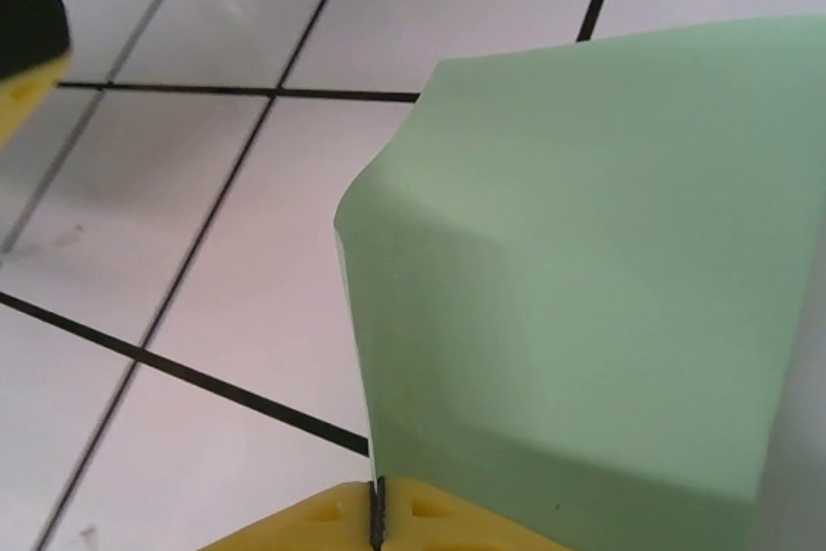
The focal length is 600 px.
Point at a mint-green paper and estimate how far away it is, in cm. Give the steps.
Position in the image: (577, 238)
Opposite edges: (338, 232), (792, 341)
Apparent span = √((792 − 338)² + (341 − 232)²) = 467 px
Actual span ≈ 10.8 cm
Distance = focal length × actual span ÷ apparent span = 600 × 10.8 ÷ 467 = 13.9 cm
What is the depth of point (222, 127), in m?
0.215
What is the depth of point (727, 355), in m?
0.113
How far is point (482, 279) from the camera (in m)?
0.143
